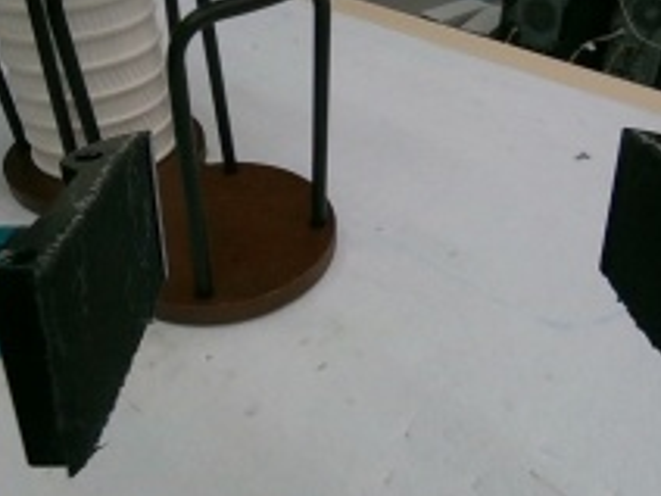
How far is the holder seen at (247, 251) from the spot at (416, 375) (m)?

Close to 0.092 m.

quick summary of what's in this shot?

Two black gripper jaws are open over a white tabletop, with a round-based black wire holder and a stack of white ribbed containers at the left.

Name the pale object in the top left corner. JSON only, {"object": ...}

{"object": "stack of white ribbed cups or bowls"}

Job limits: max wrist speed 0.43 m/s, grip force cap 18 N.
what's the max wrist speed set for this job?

The max wrist speed is 0.43 m/s.

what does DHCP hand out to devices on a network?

IP addresses

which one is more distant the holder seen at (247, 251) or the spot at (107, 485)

I think the holder seen at (247, 251).

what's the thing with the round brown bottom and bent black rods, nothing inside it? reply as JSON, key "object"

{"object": "empty rod-frame holder"}

